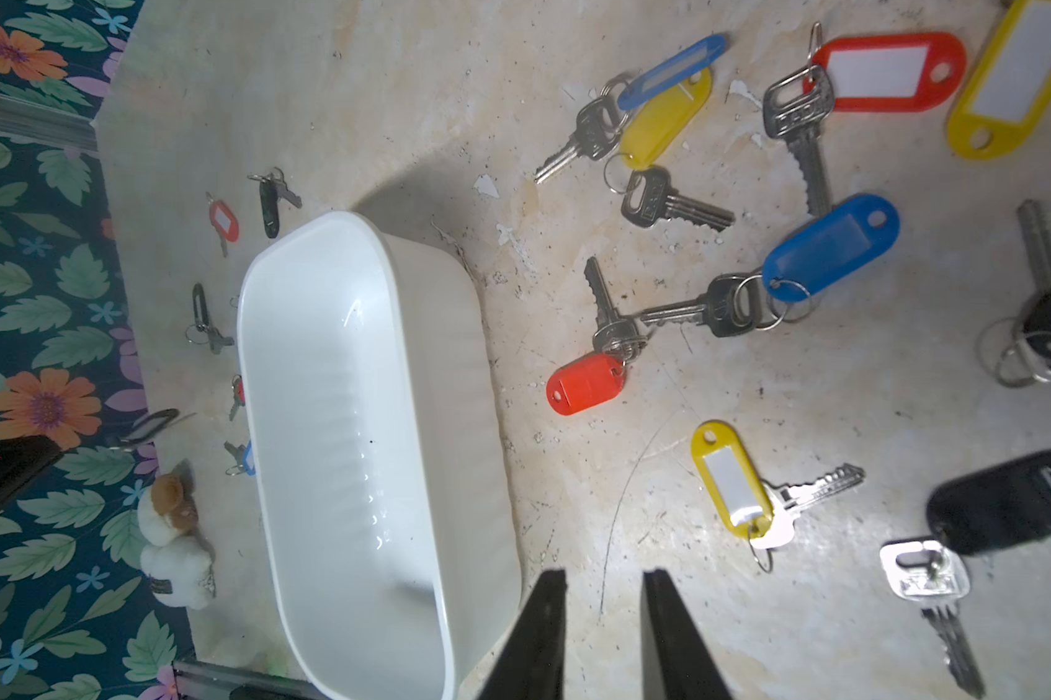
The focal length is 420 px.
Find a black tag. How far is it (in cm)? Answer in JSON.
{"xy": [1042, 495], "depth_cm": 13.3}
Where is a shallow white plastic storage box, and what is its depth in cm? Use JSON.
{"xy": [371, 418], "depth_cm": 30.6}
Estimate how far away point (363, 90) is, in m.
0.283
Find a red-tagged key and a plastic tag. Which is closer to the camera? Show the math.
Red-tagged key: pixel (591, 379), depth ≈ 20.8 cm
Plastic tag: pixel (1050, 22), depth ≈ 12.5 cm
Depths: 12.5 < 20.8
Closer to the camera: plastic tag
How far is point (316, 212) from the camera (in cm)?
32.1
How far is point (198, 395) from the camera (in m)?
0.466
